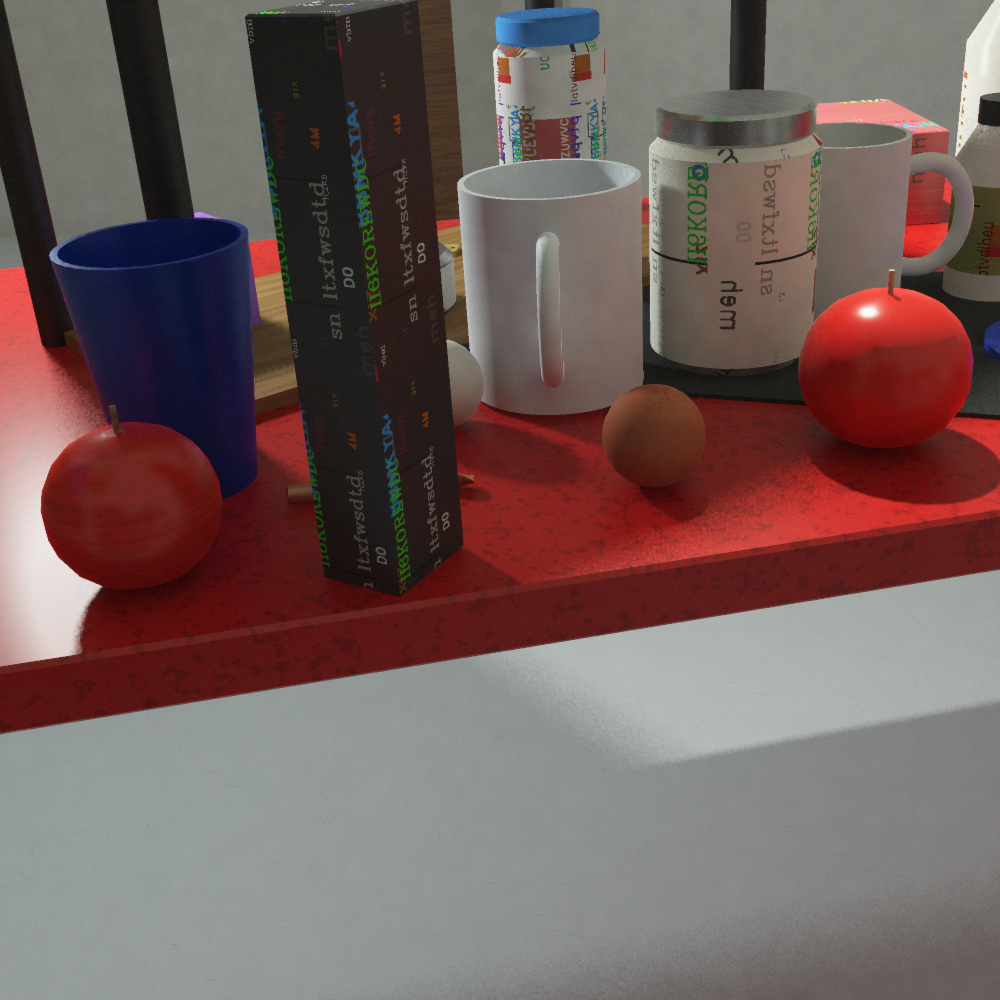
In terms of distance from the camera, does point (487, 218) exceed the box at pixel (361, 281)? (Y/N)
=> Y
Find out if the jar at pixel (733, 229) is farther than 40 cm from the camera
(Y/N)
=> Y
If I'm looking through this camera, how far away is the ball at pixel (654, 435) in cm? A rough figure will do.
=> 50 cm
